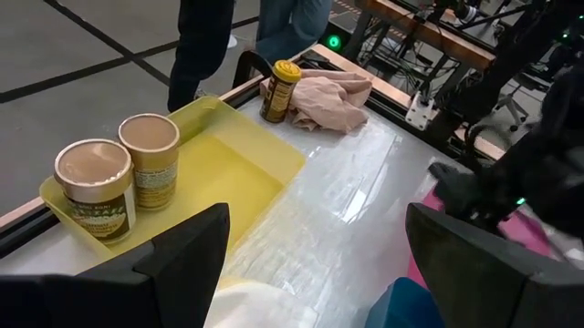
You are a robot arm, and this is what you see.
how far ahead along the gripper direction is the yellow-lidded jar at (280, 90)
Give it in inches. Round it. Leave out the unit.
17
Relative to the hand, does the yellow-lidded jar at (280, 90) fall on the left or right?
left
